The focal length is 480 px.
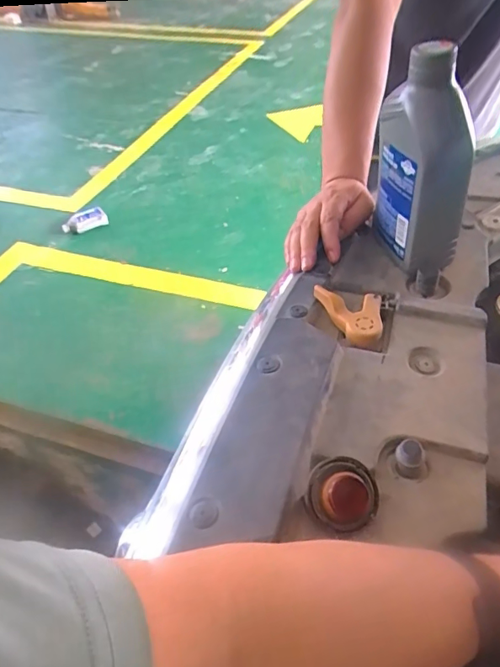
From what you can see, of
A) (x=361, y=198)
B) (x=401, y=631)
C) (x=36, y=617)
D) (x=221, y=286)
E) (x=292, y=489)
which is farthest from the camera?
(x=221, y=286)

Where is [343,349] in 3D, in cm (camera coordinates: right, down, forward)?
(9.1, 1.5, 46.3)

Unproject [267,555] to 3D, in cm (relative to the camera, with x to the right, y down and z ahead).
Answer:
(0.8, 9.9, 21.3)

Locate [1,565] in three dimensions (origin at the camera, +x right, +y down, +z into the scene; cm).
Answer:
(-8.4, 7.8, 16.2)

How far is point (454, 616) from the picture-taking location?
24.4cm

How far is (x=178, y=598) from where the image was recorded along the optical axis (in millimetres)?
181

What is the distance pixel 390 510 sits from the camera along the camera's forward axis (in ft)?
1.189

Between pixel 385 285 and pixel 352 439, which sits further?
pixel 385 285

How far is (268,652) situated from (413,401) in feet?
0.926

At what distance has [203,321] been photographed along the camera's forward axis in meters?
1.886

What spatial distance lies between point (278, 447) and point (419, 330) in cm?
20.2

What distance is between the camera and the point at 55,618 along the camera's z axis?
15.5cm

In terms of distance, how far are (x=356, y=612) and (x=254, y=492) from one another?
0.152 metres

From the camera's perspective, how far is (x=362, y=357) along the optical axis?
18.20 inches

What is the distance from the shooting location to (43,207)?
8.273 ft

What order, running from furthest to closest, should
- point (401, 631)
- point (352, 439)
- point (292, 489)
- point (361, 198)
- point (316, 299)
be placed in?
point (361, 198) → point (316, 299) → point (352, 439) → point (292, 489) → point (401, 631)

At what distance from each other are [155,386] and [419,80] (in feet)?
4.690

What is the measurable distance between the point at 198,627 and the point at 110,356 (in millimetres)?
1758

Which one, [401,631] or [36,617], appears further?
[401,631]

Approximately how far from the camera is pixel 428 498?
1.213 ft

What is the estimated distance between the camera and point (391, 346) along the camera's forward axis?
1.534 ft

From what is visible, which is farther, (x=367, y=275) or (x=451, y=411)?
(x=367, y=275)

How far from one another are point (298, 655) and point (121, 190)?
2.630 metres
